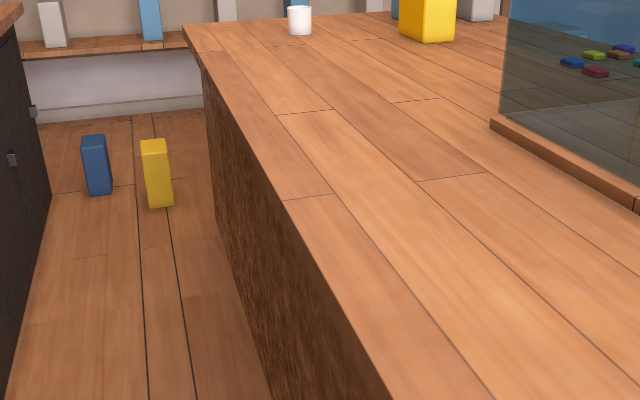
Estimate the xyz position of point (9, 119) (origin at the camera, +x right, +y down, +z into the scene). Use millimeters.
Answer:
(-1248, -324, 2469)

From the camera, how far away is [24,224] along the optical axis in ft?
8.098

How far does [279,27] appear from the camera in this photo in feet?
7.952

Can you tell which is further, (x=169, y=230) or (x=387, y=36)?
(x=169, y=230)

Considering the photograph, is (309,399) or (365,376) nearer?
(365,376)

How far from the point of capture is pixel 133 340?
2.144 m

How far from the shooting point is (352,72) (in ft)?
5.690

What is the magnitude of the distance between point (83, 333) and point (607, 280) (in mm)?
1902

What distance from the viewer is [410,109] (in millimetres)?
1406

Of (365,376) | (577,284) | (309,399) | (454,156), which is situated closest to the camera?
(365,376)

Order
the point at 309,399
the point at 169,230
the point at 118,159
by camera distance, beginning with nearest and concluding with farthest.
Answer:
the point at 309,399, the point at 169,230, the point at 118,159

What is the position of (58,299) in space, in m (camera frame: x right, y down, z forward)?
(-1.014, 0.386, 2.381)

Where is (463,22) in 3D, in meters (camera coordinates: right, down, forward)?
(0.572, -0.708, 2.450)

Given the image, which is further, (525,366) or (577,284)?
(577,284)

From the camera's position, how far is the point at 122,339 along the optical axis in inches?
84.64

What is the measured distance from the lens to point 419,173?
1.066 meters

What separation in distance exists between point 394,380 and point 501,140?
733mm

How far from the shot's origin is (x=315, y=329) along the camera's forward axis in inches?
43.16

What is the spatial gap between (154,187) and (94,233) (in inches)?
14.28

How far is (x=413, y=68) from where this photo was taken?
5.787 feet

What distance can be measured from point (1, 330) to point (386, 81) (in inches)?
56.96

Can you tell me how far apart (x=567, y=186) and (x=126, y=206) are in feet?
8.320

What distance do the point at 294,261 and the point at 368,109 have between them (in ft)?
1.394
